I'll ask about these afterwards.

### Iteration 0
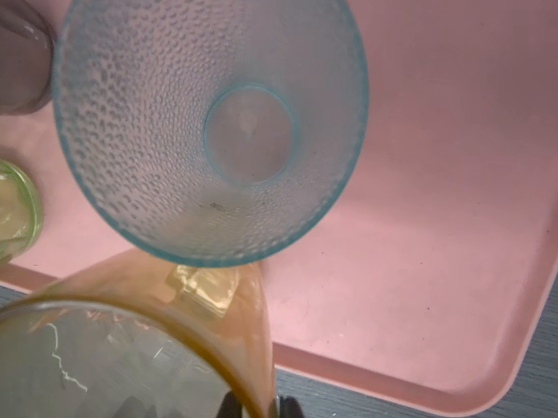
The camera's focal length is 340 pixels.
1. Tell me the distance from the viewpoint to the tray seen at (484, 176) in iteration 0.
7.8 inches
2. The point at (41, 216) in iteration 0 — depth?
8.0 inches

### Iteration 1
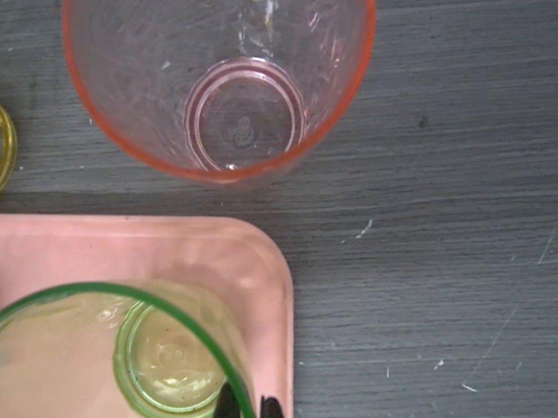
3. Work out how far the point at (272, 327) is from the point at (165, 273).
2.4 inches
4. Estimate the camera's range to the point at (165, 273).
6.8 inches
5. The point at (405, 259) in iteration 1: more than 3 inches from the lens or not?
yes
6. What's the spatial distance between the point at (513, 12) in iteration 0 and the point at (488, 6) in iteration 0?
0.5 inches

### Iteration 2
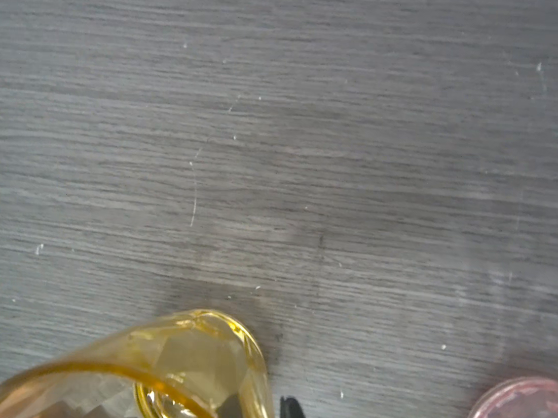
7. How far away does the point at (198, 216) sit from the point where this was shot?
6.4 inches
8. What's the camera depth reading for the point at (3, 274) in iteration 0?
8.0 inches
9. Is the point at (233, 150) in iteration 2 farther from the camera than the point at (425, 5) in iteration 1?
no
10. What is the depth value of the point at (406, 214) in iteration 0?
7.9 inches
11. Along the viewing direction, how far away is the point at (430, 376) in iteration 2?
6.1 inches
